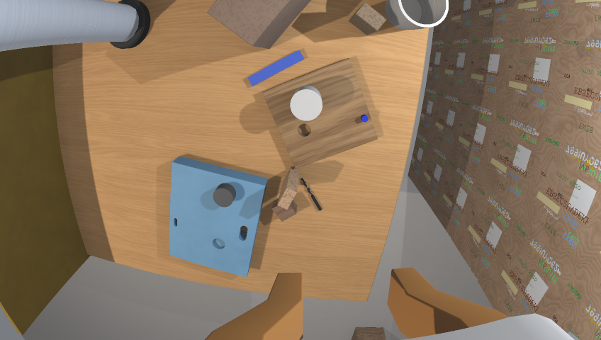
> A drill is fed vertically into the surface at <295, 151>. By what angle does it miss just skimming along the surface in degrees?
90°
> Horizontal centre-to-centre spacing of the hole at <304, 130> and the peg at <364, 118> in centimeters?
9.6 centimetres
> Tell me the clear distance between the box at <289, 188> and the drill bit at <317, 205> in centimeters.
0.8 centimetres
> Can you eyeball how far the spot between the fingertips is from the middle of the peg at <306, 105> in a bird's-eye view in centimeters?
2.7 centimetres
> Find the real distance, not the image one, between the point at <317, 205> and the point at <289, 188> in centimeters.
11.1 centimetres
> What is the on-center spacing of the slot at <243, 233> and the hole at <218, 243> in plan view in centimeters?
5.8 centimetres
